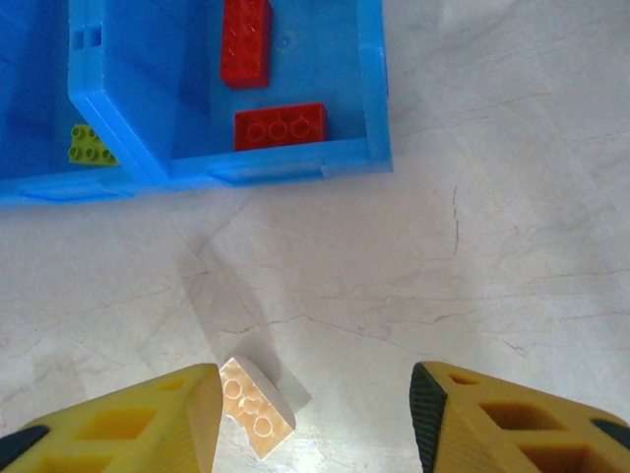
Were the cream brick at column 256, row 406 swapped with the lime green brick at column 89, row 145, would the cream brick at column 256, row 406 move toward the right side of the frame?
(A) no
(B) yes
A
Which arrow key, right or left, moves a cursor on this image from the lime green brick at column 89, row 145 toward the cream brick at column 256, row 406?
(A) right
(B) left
A
Scanning upward from the bottom edge of the image, which of the cream brick at column 256, row 406 or the lime green brick at column 89, row 145 do you hit last?
(A) the lime green brick
(B) the cream brick
A
If this photo were turned upside down, which would then appear higher in it: the cream brick at column 256, row 406 or the lime green brick at column 89, row 145?
(A) the cream brick
(B) the lime green brick
A
